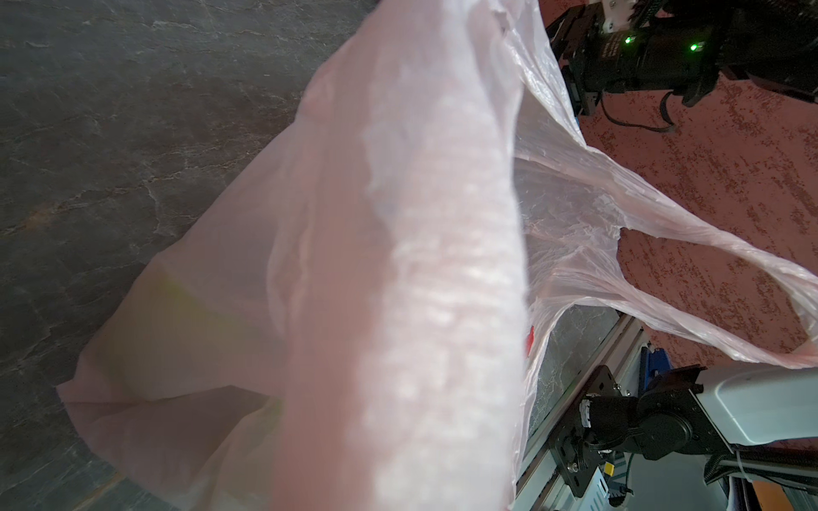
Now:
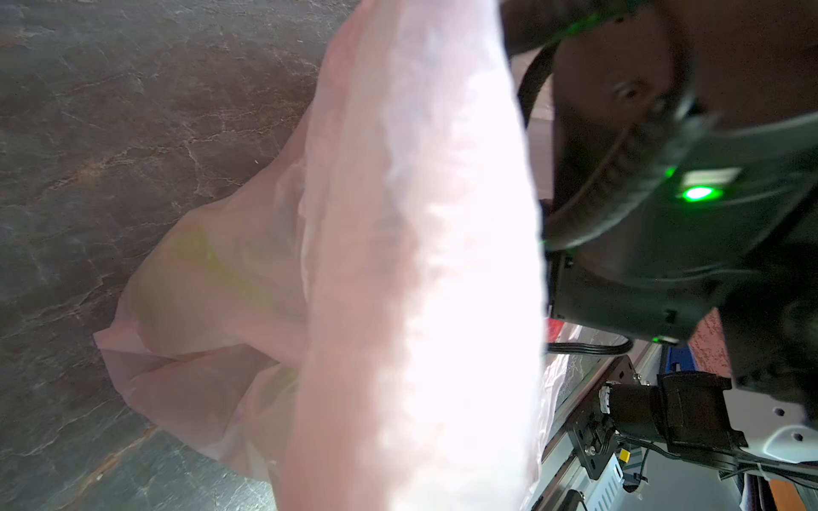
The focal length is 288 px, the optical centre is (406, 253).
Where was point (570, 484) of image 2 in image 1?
[555, 505]
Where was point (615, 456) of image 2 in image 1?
[599, 470]
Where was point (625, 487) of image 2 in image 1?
[611, 500]
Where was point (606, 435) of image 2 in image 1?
[588, 450]
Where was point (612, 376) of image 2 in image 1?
[592, 388]
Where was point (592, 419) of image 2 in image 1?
[573, 435]
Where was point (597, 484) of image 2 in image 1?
[581, 502]
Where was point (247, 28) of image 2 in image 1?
[212, 65]
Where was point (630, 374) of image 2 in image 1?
[610, 385]
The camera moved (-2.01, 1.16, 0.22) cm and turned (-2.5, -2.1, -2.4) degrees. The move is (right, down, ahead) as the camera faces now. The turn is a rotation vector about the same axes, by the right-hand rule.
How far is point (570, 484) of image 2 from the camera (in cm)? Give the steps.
In image 1: (555, 505)
Lens distortion: small, but non-square pixels can throw off triangulation
Depth: about 34.4 cm
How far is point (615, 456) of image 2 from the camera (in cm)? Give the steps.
In image 1: (599, 470)
Lens distortion: small, but non-square pixels can throw off triangulation
Depth: about 40.0 cm
